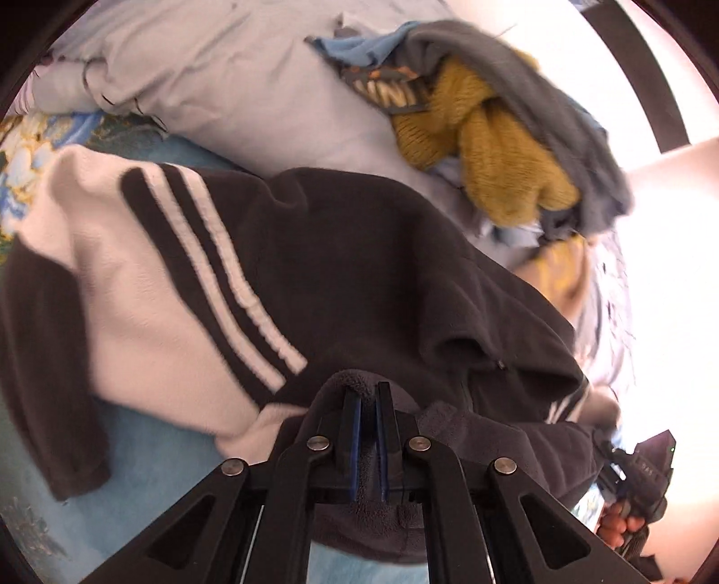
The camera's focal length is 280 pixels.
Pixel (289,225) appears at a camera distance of 15.2 cm.
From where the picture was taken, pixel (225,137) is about 14.8 cm away.
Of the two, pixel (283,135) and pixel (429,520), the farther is pixel (283,135).
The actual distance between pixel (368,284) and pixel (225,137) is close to 14.9 cm.
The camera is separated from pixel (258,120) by 14.0 cm.
